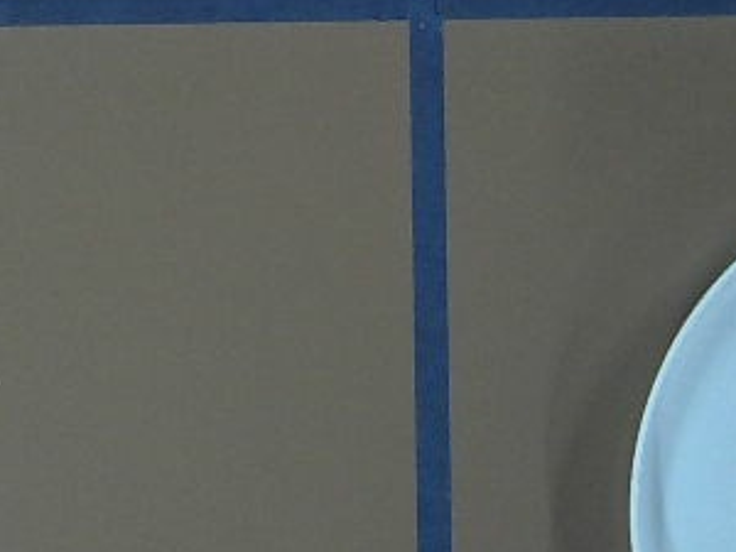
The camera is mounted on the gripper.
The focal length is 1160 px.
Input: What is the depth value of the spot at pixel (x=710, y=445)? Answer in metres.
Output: approximately 0.345 metres
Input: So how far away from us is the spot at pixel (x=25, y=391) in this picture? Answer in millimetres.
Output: approximately 331 millimetres
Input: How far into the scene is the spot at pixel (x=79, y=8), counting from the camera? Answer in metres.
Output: approximately 0.331 metres
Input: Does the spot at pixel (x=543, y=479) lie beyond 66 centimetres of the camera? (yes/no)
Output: no
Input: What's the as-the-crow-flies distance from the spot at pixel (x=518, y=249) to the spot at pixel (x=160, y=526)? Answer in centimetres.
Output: approximately 13.2 centimetres
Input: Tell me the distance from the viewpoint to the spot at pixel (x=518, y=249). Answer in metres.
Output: approximately 0.343 metres
